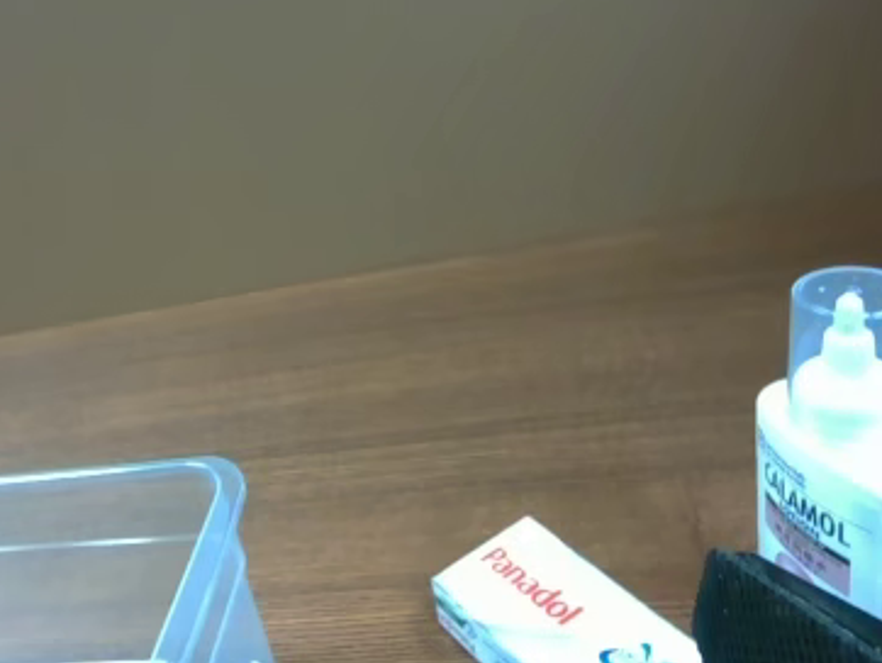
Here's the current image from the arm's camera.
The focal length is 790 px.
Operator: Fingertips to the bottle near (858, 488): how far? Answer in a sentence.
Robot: That's about 7.2 inches.
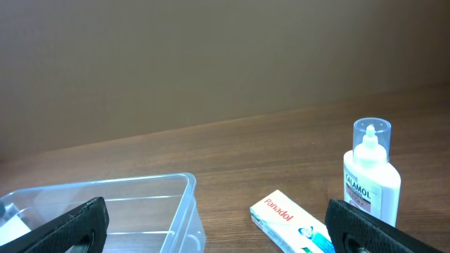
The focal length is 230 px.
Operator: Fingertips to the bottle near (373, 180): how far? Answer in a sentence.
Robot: That's about 7.2 inches.
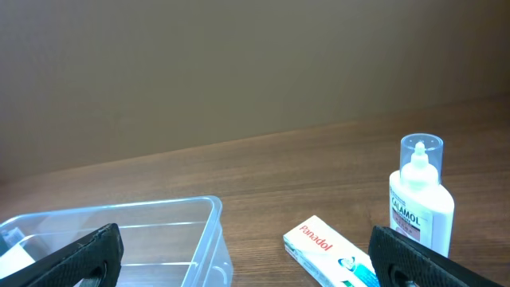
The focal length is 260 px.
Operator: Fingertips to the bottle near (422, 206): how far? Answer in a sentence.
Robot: That's about 7.2 inches.
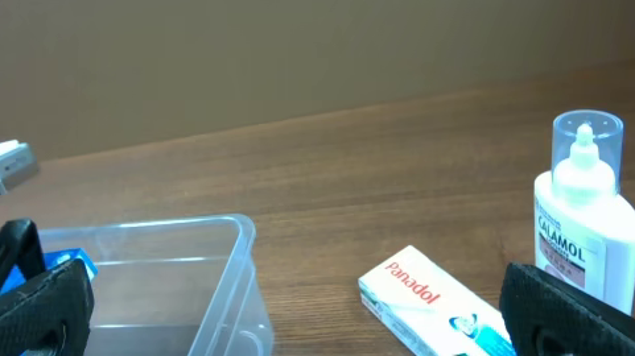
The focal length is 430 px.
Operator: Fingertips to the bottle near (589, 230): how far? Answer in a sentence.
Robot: That's about 7.2 inches.
